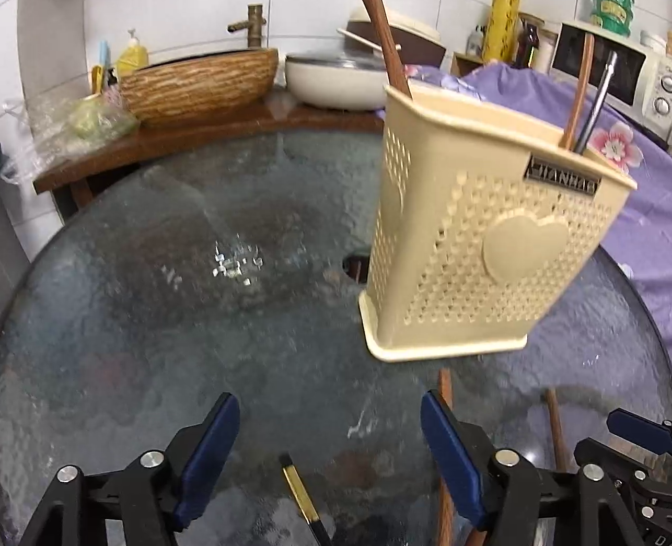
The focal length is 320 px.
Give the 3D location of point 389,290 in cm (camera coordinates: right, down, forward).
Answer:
(2.9, 0.9, 17.2)

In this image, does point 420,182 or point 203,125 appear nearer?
point 420,182

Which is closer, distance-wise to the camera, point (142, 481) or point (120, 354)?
point (142, 481)

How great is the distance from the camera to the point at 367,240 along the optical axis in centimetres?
30.7

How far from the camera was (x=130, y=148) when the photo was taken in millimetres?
510

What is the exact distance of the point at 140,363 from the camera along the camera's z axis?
0.188 meters

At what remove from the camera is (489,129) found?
0.100 metres

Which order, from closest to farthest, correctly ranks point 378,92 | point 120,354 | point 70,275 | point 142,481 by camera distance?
point 142,481, point 120,354, point 70,275, point 378,92

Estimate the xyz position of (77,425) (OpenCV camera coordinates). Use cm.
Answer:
(-17.5, 9.6, 14.4)

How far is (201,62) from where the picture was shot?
481mm

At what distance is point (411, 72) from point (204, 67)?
502mm

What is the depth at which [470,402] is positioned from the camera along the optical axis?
0.188 meters

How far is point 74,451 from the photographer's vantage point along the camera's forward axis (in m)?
0.130

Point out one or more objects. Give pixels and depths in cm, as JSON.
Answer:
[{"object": "brown chopstick", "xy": [442, 523], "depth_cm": 12.5}, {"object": "black chopstick", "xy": [316, 523], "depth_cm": 12.7}]

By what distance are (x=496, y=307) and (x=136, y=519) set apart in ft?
0.661

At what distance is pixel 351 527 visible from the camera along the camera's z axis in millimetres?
128

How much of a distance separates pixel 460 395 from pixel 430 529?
9.1 cm

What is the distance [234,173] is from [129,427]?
0.341 metres
